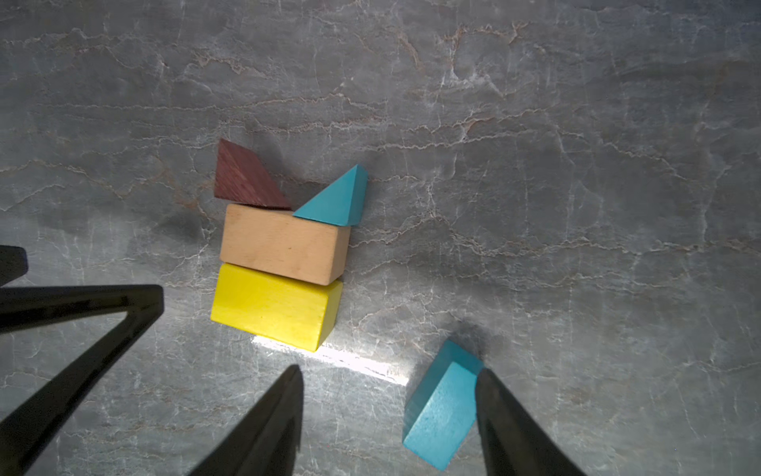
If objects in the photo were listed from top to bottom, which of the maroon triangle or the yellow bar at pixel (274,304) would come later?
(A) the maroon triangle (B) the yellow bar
B
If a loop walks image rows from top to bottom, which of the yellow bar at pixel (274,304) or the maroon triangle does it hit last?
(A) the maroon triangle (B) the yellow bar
B
